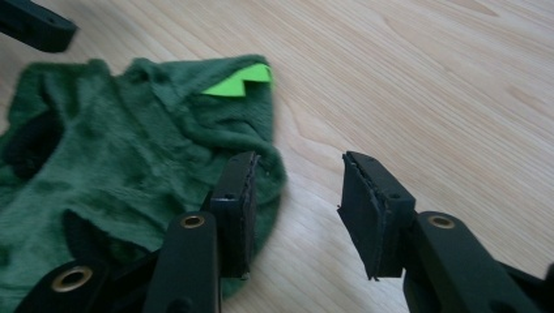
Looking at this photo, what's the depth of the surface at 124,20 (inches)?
8.7
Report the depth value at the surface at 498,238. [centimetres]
13.5
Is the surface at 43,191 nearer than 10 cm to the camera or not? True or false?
False
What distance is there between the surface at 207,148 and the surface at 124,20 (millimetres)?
143
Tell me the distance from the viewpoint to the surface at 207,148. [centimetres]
16.0
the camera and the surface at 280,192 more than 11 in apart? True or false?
False
